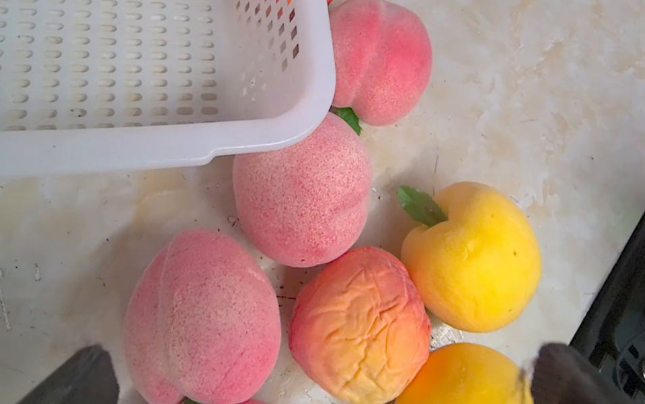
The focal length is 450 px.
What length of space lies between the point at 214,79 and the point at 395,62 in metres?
0.124

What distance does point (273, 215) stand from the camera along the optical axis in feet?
0.762

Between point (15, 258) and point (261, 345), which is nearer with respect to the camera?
point (261, 345)

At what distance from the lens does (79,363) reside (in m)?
0.090

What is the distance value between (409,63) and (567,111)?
8.38 inches

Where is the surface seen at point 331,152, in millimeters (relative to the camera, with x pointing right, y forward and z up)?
(5, 230, 25)

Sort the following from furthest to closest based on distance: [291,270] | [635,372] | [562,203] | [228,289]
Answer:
1. [562,203]
2. [635,372]
3. [291,270]
4. [228,289]

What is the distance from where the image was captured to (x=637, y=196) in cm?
40.3

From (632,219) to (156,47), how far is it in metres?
0.404

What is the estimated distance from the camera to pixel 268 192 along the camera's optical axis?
23.1cm

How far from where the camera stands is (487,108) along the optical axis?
37.6 cm

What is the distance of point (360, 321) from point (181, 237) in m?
0.096

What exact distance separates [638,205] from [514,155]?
0.125m

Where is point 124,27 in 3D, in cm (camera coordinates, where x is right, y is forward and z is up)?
(-13.3, 28.7, 11.0)

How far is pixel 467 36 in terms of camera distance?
0.389 m

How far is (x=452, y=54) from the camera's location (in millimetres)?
378

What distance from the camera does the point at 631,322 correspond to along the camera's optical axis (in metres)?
0.352

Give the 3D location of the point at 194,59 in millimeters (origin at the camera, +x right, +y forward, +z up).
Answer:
(-88, 299, 93)

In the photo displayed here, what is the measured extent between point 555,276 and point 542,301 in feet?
0.078

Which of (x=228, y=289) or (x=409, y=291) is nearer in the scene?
(x=228, y=289)

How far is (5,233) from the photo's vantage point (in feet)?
0.820

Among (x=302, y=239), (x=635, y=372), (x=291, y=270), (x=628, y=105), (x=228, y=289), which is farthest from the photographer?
(x=628, y=105)

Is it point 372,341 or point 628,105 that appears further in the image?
point 628,105
